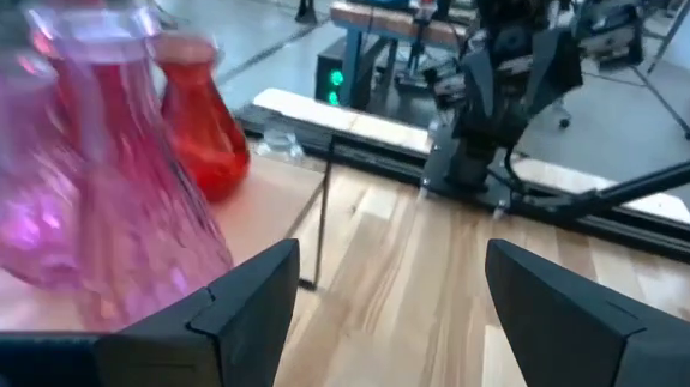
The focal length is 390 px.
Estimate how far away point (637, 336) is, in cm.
5.8
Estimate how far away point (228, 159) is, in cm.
26.2
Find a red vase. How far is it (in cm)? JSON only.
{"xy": [198, 126], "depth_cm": 24.4}
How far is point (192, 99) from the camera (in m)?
0.236
